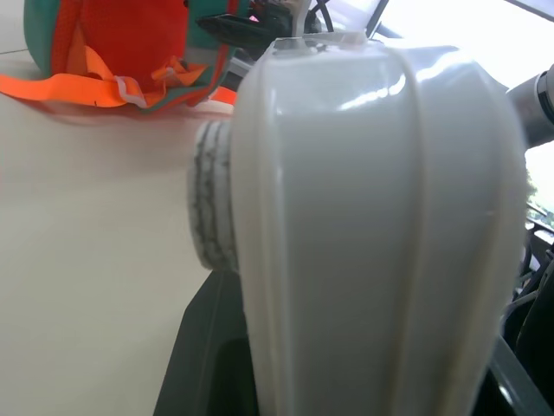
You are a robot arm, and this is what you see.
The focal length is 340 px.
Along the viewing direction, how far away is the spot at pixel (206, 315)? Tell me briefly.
From the viewpoint of this photo, the spot at pixel (206, 315) is 6 centimetres away.

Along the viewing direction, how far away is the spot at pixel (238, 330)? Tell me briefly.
From the viewpoint of this photo, the spot at pixel (238, 330) is 6 centimetres away.

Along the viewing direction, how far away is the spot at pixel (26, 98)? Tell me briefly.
From the viewpoint of this photo, the spot at pixel (26, 98) is 25 centimetres away.

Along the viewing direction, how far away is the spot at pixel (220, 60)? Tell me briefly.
From the viewpoint of this photo, the spot at pixel (220, 60) is 32 centimetres away.

